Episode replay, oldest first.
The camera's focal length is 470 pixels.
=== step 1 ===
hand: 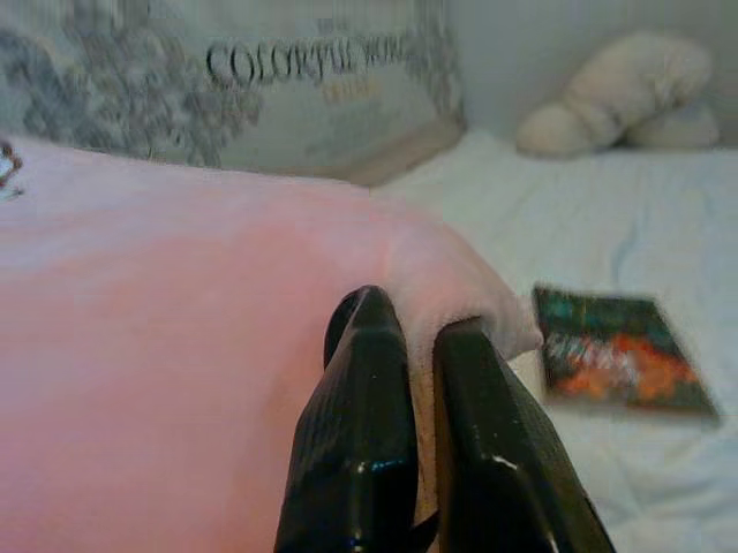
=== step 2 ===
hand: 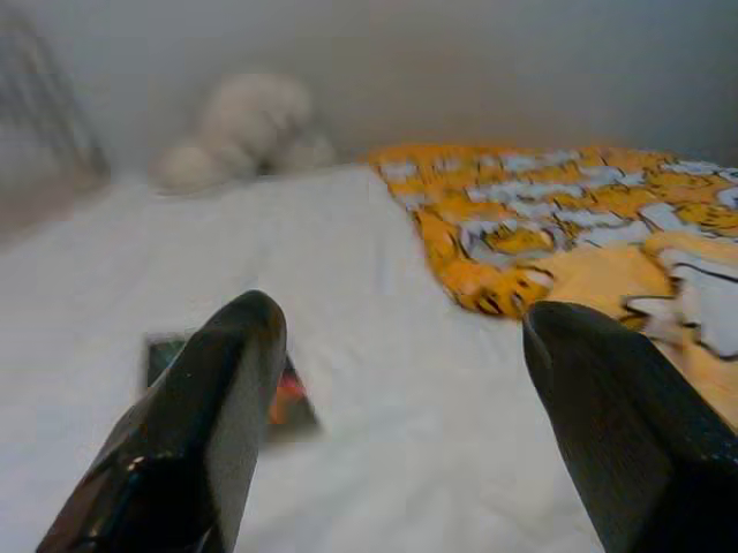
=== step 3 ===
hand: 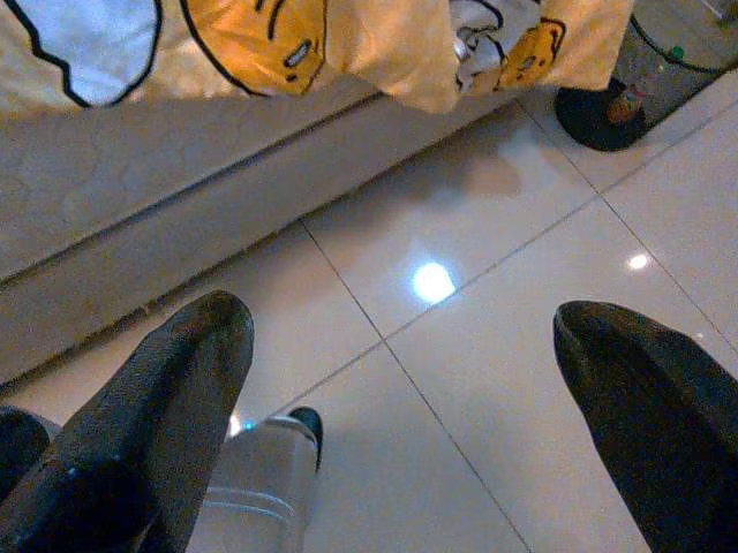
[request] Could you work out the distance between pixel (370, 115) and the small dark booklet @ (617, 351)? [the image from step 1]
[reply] 78.3 centimetres.
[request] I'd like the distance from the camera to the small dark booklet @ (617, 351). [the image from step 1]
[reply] 47.0 centimetres.
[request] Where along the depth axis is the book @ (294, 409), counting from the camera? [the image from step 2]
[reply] 41.0 centimetres.
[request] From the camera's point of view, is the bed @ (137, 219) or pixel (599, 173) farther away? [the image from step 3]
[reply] Pixel (599, 173).
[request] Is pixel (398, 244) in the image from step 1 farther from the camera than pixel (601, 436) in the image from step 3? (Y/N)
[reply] Y.
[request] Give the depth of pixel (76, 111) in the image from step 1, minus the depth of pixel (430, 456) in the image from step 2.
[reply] 19.5 centimetres.
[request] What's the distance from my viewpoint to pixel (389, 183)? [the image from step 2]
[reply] 108.3 centimetres.
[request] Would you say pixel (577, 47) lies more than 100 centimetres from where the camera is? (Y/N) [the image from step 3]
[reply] N.
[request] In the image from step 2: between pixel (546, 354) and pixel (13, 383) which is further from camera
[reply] Pixel (13, 383).
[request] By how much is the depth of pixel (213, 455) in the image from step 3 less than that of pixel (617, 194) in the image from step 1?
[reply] 80.0 centimetres.
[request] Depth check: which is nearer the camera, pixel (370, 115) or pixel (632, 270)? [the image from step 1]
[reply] Pixel (632, 270).
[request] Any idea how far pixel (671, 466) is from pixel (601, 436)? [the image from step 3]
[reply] 1.9 centimetres.
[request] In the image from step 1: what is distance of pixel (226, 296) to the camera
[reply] 13.8 centimetres.
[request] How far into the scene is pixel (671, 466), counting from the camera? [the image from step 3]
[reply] 6.8 centimetres.
